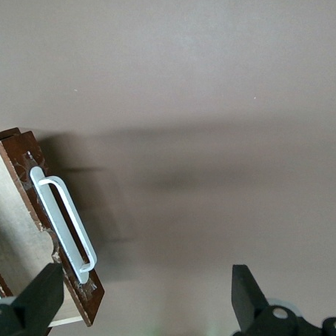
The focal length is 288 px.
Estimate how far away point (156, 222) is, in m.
0.615
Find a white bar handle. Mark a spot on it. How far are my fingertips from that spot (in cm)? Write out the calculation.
Where the fingertips would meet: pixel (145, 254), depth: about 16.3 cm
White bar handle: pixel (63, 225), depth: about 46.3 cm
Forward = object depth - fingertip depth = 46.3 - 16.3 = 30.0 cm
Right of the fingertips: about -15.5 cm
Down from the fingertips: about 4.9 cm
Distance = sqrt(forward^2 + right^2 + down^2) = sqrt(30.0^2 + (-15.5)^2 + 4.9^2) = 34.1 cm
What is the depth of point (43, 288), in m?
0.121
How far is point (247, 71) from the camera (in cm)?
49.9
